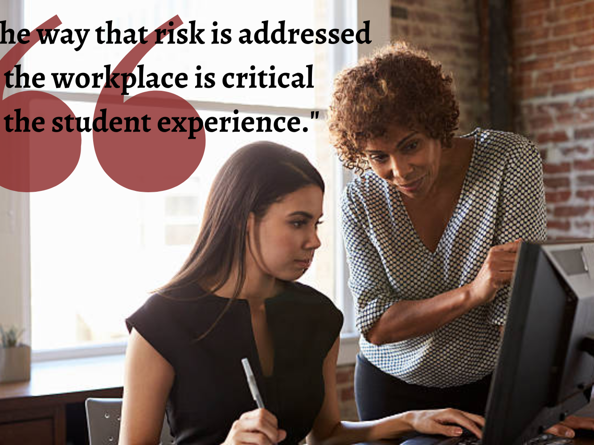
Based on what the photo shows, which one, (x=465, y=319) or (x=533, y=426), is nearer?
(x=533, y=426)

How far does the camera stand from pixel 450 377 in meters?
2.01

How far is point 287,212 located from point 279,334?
0.30m

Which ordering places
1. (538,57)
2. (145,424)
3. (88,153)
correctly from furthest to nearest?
(538,57)
(88,153)
(145,424)

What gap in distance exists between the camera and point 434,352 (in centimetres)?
199

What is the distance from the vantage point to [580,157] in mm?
3974

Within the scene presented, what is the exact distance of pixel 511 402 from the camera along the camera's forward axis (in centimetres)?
114

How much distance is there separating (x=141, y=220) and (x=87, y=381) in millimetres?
888

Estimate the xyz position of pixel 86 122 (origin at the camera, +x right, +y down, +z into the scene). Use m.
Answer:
(-0.86, -0.41, 3.23)

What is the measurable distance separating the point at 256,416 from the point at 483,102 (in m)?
3.37

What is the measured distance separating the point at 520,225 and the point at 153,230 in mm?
1906

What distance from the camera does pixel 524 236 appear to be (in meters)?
1.94

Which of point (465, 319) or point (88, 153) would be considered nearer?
point (465, 319)

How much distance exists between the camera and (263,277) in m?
1.79

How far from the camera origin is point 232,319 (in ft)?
5.63

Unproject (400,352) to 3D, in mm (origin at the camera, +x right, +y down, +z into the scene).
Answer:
(269, 339, 2074)

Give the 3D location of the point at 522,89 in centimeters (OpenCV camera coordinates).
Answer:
(121, -72, 428)

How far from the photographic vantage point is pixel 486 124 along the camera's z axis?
4.38m

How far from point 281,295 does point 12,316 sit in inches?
61.4

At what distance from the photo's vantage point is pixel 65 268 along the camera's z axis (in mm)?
3243

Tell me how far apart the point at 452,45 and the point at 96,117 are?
6.58ft

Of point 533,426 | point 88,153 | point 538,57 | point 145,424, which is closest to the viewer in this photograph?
point 533,426

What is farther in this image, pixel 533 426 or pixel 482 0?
pixel 482 0
